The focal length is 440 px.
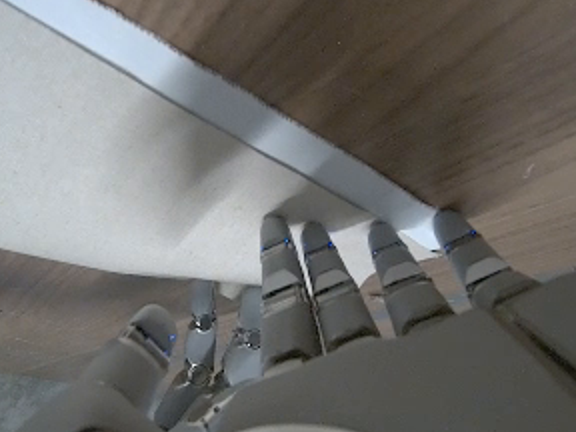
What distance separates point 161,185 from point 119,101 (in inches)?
1.75

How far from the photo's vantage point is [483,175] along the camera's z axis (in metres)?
0.17

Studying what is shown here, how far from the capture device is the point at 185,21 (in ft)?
0.39

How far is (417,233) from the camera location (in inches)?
8.14

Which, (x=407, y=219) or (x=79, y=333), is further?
(x=79, y=333)

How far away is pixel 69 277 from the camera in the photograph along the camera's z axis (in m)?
0.30

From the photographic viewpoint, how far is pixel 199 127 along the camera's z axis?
151mm

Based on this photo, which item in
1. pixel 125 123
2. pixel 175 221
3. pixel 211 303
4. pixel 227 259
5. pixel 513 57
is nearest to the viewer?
pixel 513 57

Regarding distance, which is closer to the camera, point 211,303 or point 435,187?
point 435,187

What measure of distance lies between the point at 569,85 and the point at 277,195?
0.10 metres

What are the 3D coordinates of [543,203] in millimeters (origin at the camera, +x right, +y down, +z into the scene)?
(101, -5, 179)

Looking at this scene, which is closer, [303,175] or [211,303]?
[303,175]

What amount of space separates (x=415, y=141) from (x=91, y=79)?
0.347ft

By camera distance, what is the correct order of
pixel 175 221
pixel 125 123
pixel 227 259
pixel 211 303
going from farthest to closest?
pixel 211 303, pixel 227 259, pixel 175 221, pixel 125 123

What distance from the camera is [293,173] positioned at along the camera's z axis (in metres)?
0.17

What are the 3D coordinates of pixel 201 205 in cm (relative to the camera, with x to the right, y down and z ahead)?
(-3.8, -0.4, 19.1)

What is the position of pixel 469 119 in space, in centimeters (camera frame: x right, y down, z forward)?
(5.7, -2.8, 14.2)

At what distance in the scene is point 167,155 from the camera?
0.16 meters

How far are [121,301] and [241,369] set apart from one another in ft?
0.49

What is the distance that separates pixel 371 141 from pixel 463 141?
0.099 ft

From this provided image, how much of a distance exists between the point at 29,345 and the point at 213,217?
455 millimetres

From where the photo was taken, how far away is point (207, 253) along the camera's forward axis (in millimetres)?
230

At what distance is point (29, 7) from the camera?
11.7 centimetres
